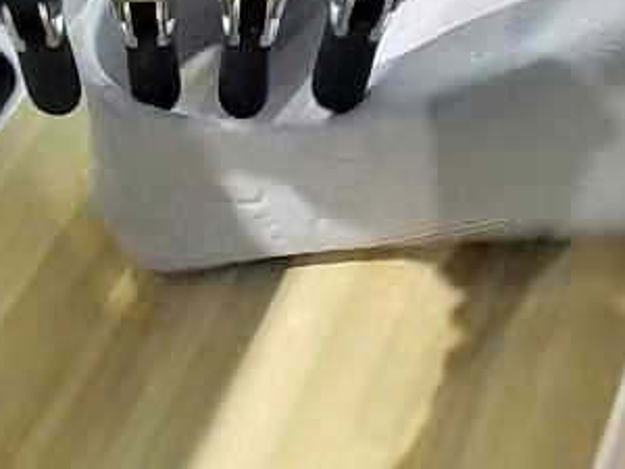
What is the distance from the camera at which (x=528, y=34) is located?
0.401ft

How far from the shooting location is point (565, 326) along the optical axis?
12.4cm

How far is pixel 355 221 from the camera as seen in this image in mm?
150

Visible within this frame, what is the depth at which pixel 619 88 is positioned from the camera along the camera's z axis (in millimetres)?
115

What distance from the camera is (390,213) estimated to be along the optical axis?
145mm

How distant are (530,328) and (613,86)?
43mm

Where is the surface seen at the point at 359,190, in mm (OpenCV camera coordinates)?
(10, -10, 145)

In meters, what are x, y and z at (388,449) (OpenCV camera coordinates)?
(0.013, 0.039, 0.126)

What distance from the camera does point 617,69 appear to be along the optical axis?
113mm

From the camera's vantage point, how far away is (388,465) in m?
0.125

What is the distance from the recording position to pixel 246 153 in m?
0.147

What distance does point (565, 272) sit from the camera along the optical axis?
5.13 inches

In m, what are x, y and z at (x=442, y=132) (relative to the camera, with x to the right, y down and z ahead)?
(0.024, -0.020, 0.130)

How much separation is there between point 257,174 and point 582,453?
3.22 inches
